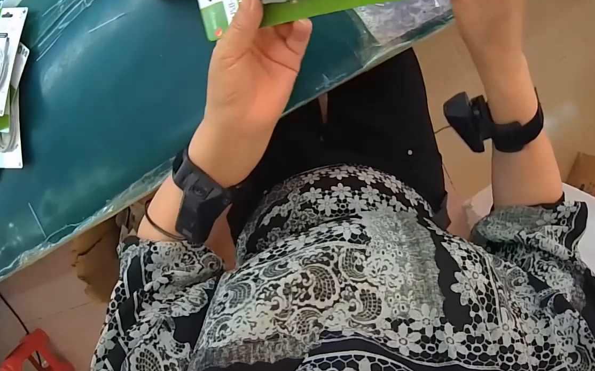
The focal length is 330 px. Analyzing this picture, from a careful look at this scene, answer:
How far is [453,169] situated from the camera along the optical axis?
1.097 m

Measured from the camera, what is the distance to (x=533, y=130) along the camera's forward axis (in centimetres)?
24.5

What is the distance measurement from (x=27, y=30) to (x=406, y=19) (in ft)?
1.857

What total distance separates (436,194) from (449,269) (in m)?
0.292

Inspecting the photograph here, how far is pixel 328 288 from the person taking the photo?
24.4 cm

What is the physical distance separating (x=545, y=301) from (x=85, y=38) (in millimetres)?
585

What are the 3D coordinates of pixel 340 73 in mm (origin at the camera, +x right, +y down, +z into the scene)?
(47, -119, 334)

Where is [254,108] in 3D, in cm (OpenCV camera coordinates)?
(-3.5, -6.2, 25.9)

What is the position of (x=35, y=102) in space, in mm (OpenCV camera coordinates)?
(-414, -111, 384)

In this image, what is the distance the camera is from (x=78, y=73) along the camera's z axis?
366mm

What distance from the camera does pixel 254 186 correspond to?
20.57 inches

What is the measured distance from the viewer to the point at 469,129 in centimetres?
29.6

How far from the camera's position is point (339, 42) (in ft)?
1.060

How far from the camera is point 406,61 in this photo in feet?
1.688

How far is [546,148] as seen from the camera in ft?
0.838
